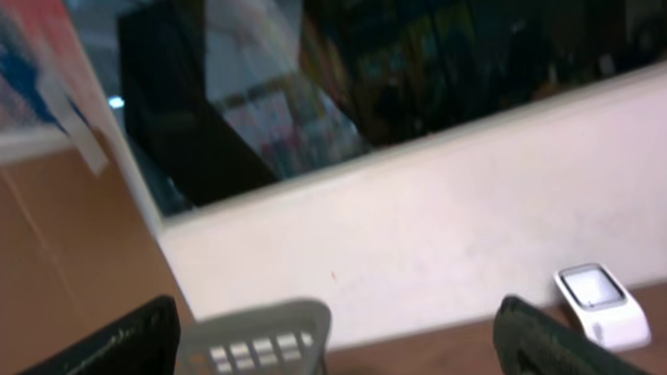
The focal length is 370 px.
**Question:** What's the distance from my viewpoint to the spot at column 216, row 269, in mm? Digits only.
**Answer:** 802

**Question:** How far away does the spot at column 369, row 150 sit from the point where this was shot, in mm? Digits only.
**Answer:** 717

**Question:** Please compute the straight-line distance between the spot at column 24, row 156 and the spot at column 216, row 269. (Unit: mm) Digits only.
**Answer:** 394

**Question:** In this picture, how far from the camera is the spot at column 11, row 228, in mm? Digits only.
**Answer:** 520

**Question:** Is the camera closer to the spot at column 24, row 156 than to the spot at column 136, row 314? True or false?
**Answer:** False.

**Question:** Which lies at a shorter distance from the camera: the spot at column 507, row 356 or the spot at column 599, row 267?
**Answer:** spot at column 507, row 356

